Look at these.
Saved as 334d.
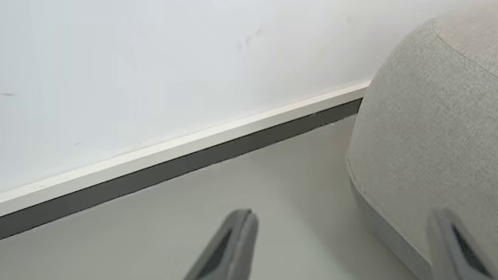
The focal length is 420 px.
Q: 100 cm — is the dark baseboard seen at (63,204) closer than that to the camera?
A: Yes.
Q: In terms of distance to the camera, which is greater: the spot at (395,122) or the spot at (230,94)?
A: spot at (230,94)
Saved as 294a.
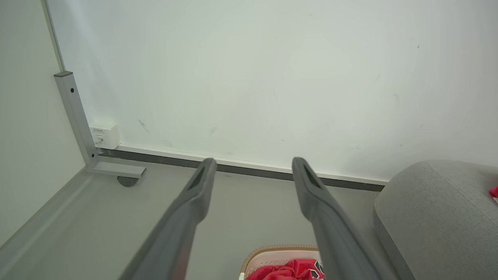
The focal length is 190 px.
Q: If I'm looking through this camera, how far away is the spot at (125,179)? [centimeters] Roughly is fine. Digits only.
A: 67
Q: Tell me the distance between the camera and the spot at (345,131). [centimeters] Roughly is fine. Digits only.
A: 73
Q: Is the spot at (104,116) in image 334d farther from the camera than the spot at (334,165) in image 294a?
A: No.
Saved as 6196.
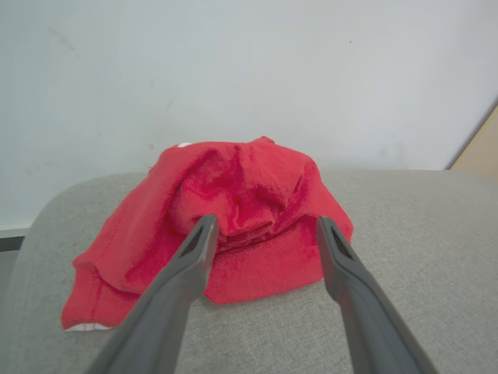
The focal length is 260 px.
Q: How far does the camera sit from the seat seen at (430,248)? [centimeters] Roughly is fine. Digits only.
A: 26
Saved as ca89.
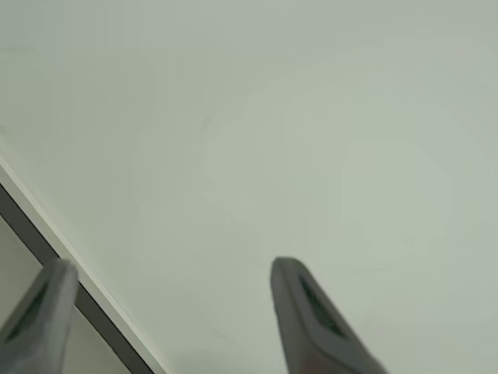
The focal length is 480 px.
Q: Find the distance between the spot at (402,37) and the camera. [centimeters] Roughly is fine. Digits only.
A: 62
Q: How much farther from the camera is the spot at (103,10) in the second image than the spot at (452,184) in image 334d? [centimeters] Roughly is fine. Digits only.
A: 12
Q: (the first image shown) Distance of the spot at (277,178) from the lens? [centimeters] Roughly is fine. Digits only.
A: 70
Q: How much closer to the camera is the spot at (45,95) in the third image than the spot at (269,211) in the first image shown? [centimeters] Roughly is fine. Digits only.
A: 22
